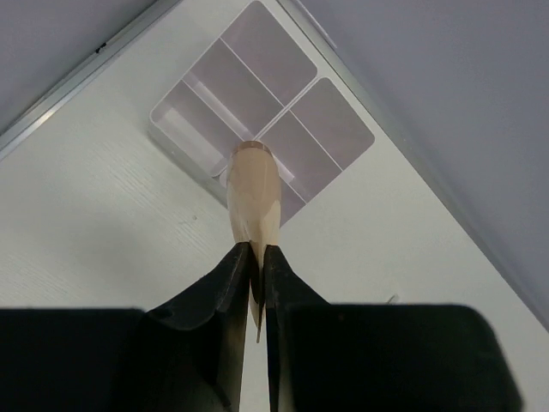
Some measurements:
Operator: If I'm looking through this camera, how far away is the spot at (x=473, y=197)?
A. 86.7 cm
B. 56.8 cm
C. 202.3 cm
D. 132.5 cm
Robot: B.
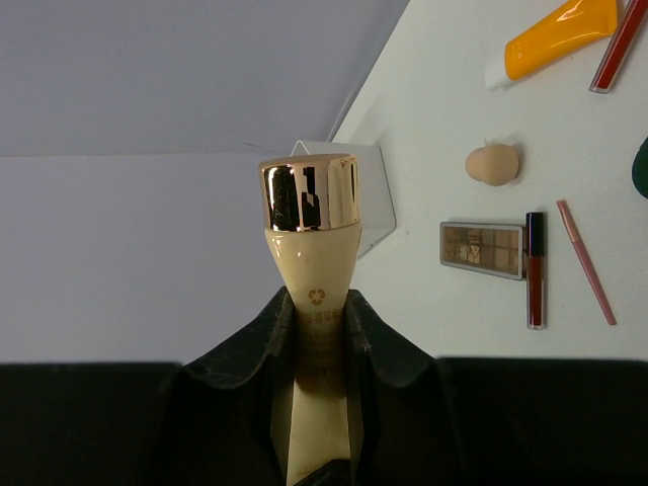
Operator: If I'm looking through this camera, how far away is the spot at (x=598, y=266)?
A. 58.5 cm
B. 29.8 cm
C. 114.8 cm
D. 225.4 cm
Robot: B.
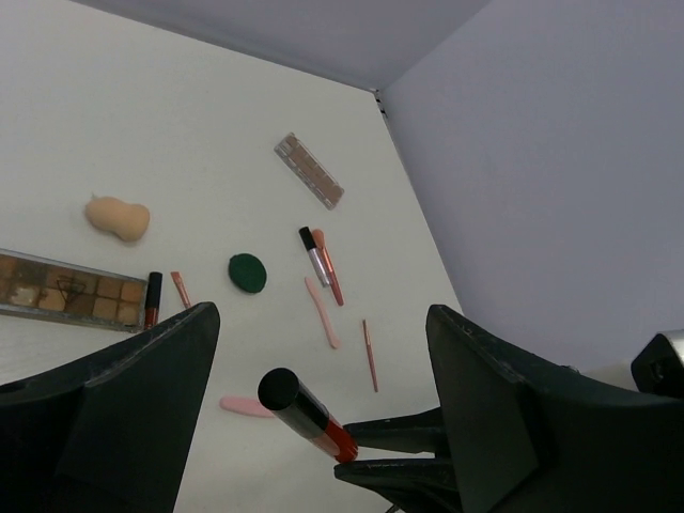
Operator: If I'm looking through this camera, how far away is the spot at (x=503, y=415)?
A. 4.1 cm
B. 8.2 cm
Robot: B.
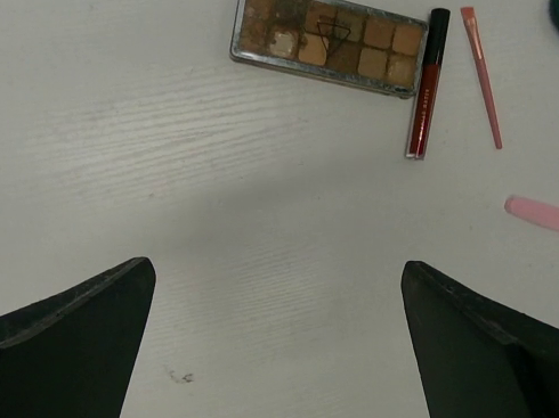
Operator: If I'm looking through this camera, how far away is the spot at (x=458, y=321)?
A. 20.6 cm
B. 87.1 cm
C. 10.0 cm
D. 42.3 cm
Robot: C.
